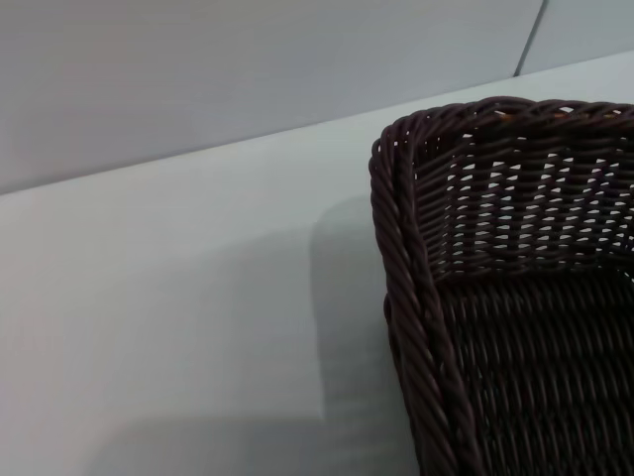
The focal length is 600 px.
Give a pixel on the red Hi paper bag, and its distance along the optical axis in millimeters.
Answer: The camera can't see the red Hi paper bag from here.
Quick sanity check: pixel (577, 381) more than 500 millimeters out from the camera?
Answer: No
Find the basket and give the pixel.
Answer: (495, 288)
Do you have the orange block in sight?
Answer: No
